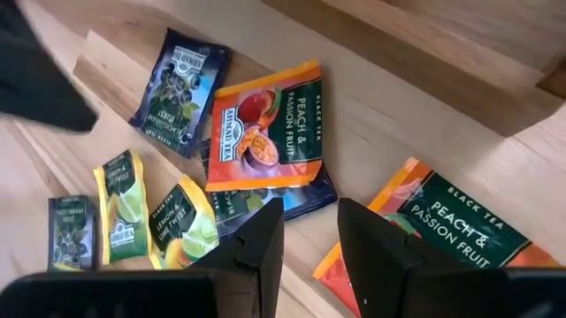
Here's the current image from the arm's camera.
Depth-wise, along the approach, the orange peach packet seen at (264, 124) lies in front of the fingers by 6 centimetres.
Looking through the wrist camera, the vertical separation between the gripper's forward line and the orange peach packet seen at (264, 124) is 2 centimetres up.
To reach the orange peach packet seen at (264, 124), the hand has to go left.
